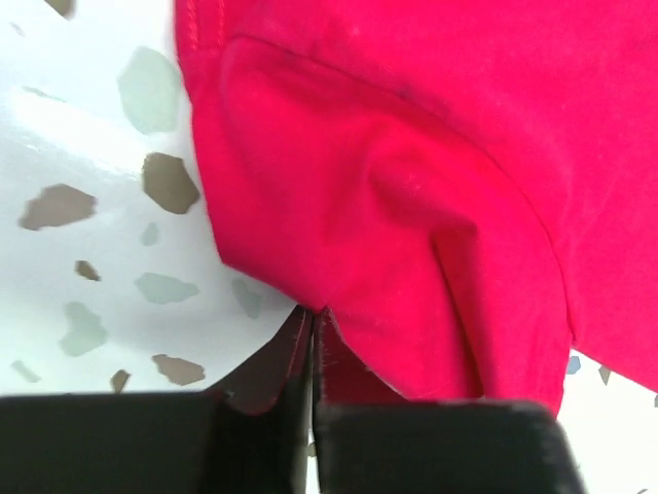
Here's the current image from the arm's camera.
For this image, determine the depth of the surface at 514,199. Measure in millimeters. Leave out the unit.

157

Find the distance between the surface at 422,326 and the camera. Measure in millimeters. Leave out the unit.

175

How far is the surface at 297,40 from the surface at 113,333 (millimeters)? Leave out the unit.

117

